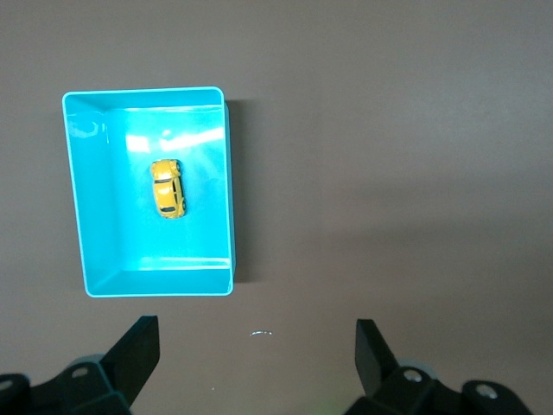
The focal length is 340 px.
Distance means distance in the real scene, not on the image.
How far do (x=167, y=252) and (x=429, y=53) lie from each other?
1.923 feet

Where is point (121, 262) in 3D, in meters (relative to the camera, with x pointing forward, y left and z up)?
(0.628, 0.298, -0.096)

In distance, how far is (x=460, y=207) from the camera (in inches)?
24.05

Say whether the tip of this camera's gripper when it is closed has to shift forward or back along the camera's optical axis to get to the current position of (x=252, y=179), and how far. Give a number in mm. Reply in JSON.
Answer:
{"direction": "forward", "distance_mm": 442}

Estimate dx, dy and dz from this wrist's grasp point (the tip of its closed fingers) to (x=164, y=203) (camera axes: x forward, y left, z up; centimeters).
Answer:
(41.7, 18.9, 7.5)

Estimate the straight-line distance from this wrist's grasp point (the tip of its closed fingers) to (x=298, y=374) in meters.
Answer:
0.57

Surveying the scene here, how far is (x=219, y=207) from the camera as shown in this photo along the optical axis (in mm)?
615

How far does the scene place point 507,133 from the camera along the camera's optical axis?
23.17 inches

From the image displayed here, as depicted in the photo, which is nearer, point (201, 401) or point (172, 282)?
point (172, 282)

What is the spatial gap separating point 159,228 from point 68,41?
0.35 metres

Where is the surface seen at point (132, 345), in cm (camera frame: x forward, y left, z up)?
(12.3, 5.4, -5.0)

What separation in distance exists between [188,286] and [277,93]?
363mm

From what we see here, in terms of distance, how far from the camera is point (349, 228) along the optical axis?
0.62 m

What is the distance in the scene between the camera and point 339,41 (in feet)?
1.85

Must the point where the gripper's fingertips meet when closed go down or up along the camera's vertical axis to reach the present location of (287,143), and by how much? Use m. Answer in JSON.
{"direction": "up", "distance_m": 0.183}

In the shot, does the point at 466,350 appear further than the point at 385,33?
Yes

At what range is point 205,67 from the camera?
574mm

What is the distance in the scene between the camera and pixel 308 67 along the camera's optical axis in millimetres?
572

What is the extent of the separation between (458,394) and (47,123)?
708 mm

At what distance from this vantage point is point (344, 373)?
66.9cm

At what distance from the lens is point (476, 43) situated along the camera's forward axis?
1.850 feet

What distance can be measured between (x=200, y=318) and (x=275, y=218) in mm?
247

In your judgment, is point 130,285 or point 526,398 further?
point 526,398

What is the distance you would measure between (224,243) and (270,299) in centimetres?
14.1

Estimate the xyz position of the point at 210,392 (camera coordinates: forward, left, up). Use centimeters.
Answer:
(67.8, 14.0, -37.0)
